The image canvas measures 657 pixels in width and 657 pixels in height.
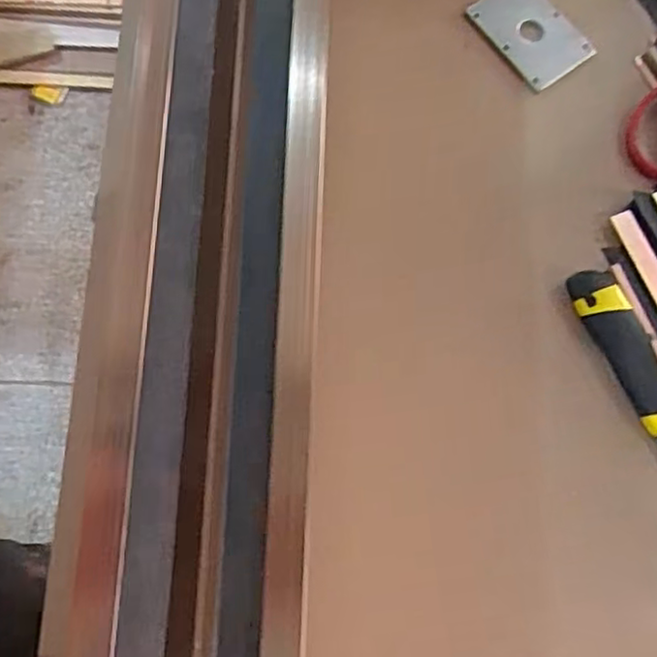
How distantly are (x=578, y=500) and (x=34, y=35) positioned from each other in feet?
4.964

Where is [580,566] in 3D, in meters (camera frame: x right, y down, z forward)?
(0.185, 0.175, 0.479)

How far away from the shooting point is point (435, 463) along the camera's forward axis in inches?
20.39

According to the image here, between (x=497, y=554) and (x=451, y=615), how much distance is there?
0.057 m

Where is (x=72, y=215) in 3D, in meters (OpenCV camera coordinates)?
(-0.553, -0.243, 1.430)

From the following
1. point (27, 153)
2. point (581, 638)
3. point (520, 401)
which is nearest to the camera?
point (581, 638)

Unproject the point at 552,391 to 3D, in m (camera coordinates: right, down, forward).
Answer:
(0.177, 0.050, 0.519)

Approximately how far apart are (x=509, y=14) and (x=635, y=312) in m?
0.289

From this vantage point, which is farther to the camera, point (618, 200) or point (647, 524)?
point (618, 200)

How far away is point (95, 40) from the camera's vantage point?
148.0 centimetres

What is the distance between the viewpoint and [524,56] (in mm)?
593

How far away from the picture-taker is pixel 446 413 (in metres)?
0.526

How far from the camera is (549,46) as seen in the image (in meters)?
0.599

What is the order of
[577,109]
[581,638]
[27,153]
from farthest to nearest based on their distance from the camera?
1. [27,153]
2. [577,109]
3. [581,638]

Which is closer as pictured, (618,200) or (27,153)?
(618,200)

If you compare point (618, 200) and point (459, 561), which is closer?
point (459, 561)

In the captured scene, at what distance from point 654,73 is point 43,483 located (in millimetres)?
1233

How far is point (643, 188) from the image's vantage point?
56.2 centimetres

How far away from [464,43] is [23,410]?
1119 mm

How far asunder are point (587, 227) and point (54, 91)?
51.02 inches

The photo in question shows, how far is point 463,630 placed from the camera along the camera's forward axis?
1.535 ft

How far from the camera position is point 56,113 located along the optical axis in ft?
4.780

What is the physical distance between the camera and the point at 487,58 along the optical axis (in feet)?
1.948
